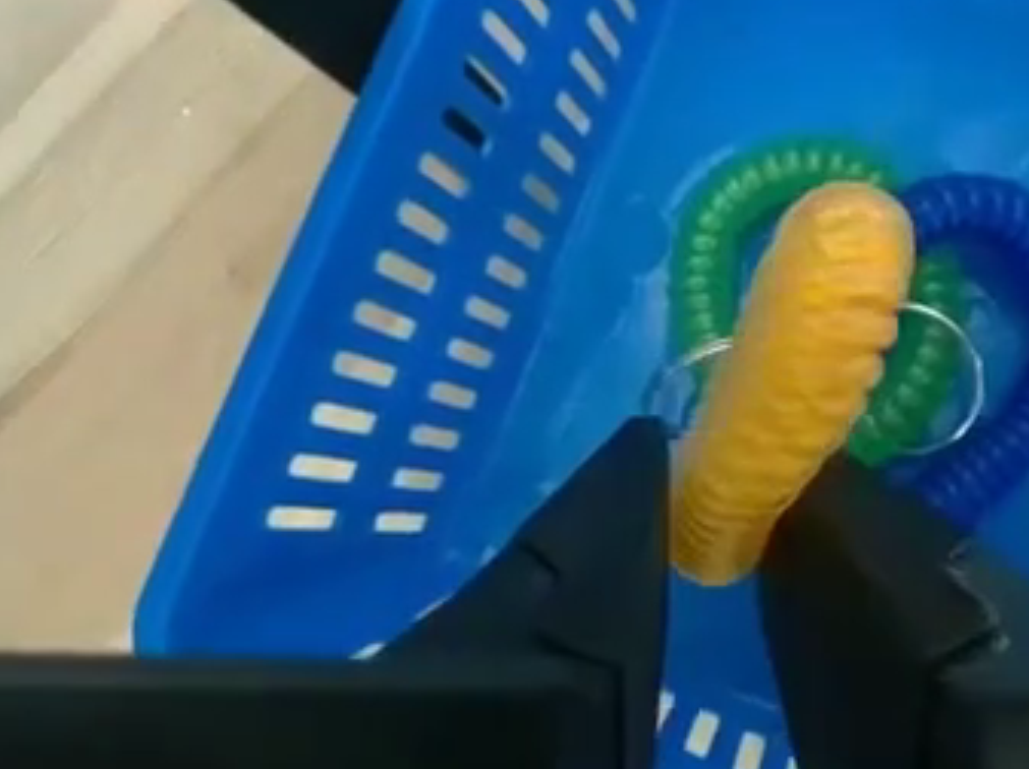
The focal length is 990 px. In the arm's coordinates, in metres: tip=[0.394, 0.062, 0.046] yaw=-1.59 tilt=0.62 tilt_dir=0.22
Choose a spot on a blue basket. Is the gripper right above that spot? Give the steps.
Blue basket: at (545, 190)
Where the gripper would land: (704, 462)
Gap right in the picture ~ -0.028 m
Gap up in the picture ~ 0.046 m
Picture right, in the arm's axes = (cos(yaw), sin(yaw)) = (cos(-1.59), sin(-1.59)) = (-0.019, -1.000)
Picture up, in the arm's axes = (-sin(yaw), cos(yaw)) = (1.000, -0.019)
Move = gap right * picture right + gap up * picture up = -0.028 * (-0.019, -1.000) + 0.046 * (1.000, -0.019) = (0.047, 0.027) m
New position = tip + move = (0.394, 0.062) + (0.047, 0.027) = (0.441, 0.089) m
Length of the move = sqrt(0.047**2 + 0.027**2) = 0.054 m
Lined up (within 0.02 m)? 0.054 >= 0.02, so no
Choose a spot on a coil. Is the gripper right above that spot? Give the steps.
Coil: at (734, 495)
Where the gripper would land: (704, 462)
Gap right in the picture ~ 0.004 m
Gap up in the picture ~ -0.005 m
Picture right, in the arm's axes = (cos(yaw), sin(yaw)) = (cos(-1.59), sin(-1.59)) = (-0.019, -1.000)
Picture up, in the arm's axes = (-sin(yaw), cos(yaw)) = (1.000, -0.019)
Move = gap right * picture right + gap up * picture up = 0.004 * (-0.019, -1.000) + (-0.005) * (1.000, -0.019) = (-0.005, -0.004) m
New position = tip + move = (0.394, 0.062) + (-0.005, -0.004) = (0.389, 0.058) m
Length of the move = sqrt((-0.005)**2 + (-0.004)**2) = 0.006 m
Lined up (within 0.02 m)? 0.006 < 0.02, so yes
